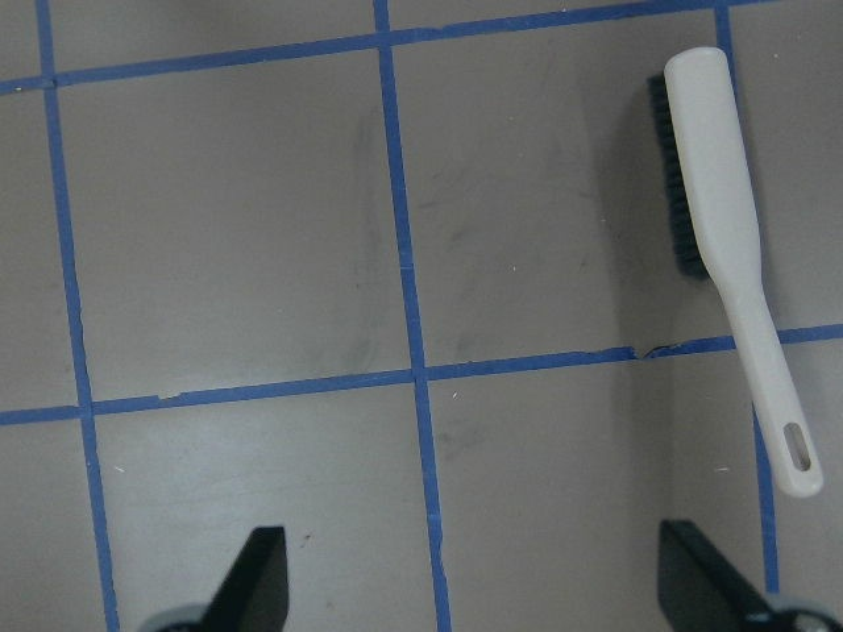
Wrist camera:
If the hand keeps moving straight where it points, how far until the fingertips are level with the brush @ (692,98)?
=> 0.233 metres.
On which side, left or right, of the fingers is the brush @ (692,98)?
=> Right.
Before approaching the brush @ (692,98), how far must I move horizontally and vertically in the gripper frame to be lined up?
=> Right by 0.153 metres; up by 0.173 metres.
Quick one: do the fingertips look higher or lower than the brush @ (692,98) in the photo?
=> Lower.
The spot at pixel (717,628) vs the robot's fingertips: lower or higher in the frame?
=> Lower.
